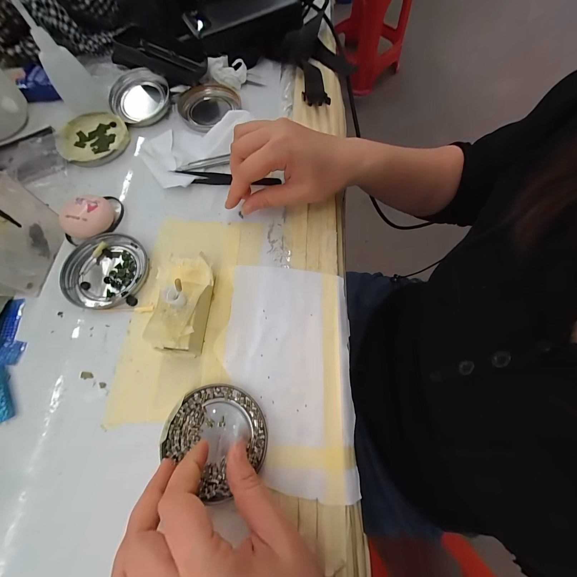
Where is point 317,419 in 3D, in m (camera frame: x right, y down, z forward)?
(0.023, 0.106, 0.215)

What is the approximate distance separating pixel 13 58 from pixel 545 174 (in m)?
0.607

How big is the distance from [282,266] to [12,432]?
26.3cm

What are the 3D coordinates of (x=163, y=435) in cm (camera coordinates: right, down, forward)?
(-9.6, 11.3, 20.4)

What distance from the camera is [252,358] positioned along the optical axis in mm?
233

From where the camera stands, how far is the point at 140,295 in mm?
255

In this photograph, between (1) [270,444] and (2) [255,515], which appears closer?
(2) [255,515]

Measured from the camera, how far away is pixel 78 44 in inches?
14.13

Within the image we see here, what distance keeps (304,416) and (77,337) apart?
0.216 meters

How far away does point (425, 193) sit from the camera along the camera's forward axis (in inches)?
12.51

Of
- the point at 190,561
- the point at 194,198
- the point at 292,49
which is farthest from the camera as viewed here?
the point at 292,49

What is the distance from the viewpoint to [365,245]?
1.141 m

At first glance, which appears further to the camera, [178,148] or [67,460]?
[178,148]

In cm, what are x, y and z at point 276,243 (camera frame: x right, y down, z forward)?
(-1.2, -4.7, 27.6)

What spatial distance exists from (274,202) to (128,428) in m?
0.235

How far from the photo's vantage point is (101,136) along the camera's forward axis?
330 millimetres

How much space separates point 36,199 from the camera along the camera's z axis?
0.947ft

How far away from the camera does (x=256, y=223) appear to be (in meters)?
0.284

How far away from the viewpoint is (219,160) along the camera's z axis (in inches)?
12.18

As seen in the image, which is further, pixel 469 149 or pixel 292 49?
pixel 292 49

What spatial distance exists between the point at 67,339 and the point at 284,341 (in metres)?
0.196

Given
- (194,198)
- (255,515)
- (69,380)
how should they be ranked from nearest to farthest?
(255,515), (69,380), (194,198)

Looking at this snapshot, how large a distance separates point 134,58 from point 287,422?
454 millimetres
